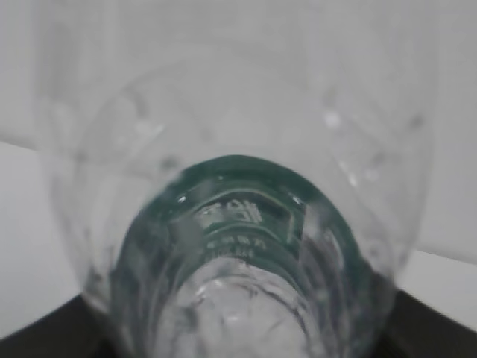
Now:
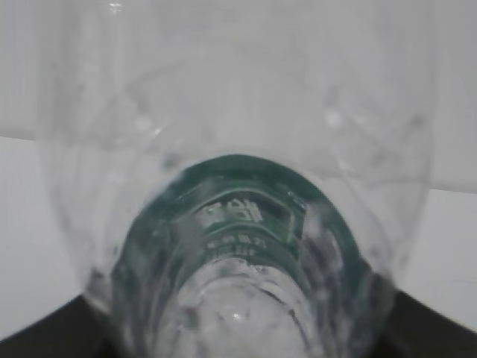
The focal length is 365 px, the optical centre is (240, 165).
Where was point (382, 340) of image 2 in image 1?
on the gripper
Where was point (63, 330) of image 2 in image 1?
on the gripper
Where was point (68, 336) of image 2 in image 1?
on the gripper
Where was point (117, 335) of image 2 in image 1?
on the gripper
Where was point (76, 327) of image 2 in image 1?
on the gripper
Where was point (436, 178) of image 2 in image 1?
[449, 247]
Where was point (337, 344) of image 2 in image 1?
on the gripper
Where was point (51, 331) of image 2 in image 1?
on the gripper
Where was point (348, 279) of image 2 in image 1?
on the gripper
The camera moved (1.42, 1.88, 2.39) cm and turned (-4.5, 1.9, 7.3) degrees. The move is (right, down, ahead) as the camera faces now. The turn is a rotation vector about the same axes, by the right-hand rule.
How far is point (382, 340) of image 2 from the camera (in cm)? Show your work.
Same point in image 1: it moves with the camera, so can't triangulate
Depth by eye: about 6.3 cm
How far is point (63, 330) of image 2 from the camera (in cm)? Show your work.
Same point in image 1: it moves with the camera, so can't triangulate
Depth by eye: about 6.7 cm
